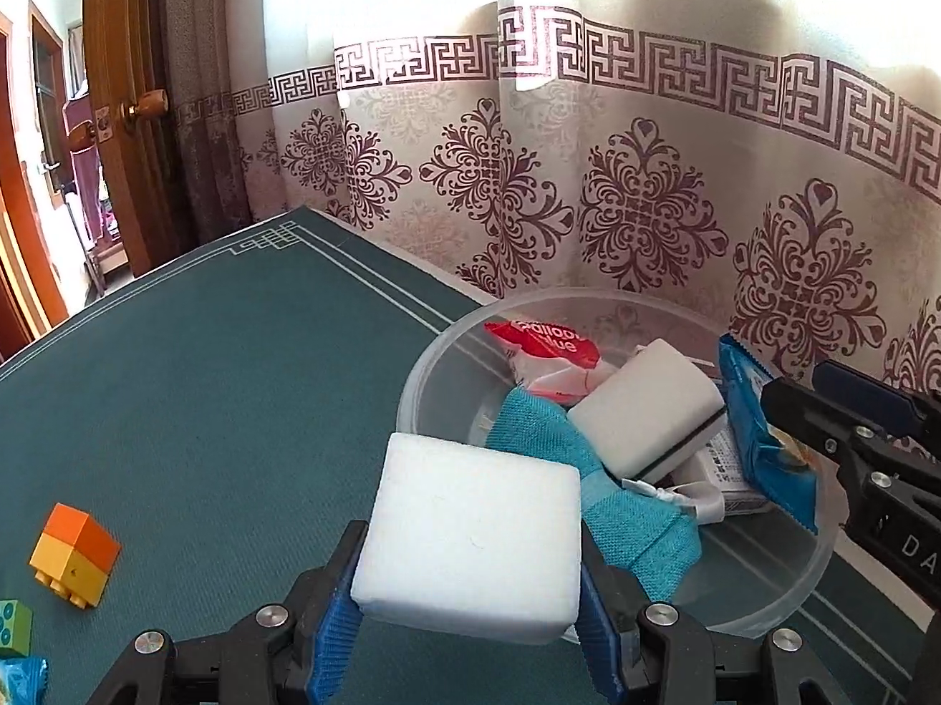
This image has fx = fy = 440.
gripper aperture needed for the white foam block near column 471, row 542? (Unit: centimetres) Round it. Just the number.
5

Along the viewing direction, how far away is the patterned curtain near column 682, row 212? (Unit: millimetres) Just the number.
267

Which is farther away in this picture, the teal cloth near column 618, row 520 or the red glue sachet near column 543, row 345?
red glue sachet

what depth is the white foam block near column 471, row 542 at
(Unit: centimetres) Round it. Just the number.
9

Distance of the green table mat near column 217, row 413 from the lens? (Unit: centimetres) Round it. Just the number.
24

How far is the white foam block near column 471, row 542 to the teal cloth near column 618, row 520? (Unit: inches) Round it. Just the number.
3

